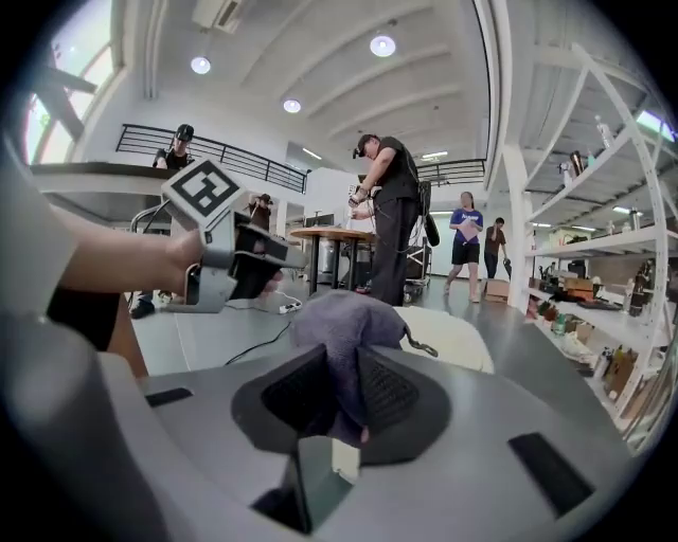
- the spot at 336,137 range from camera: 5.927 metres
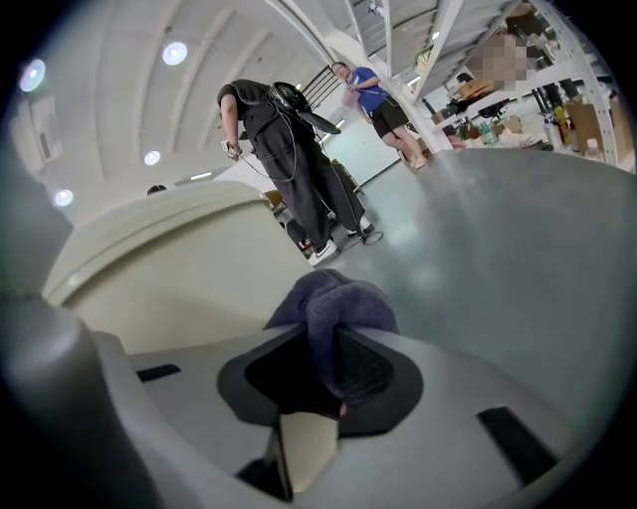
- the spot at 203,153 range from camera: 4.959 metres
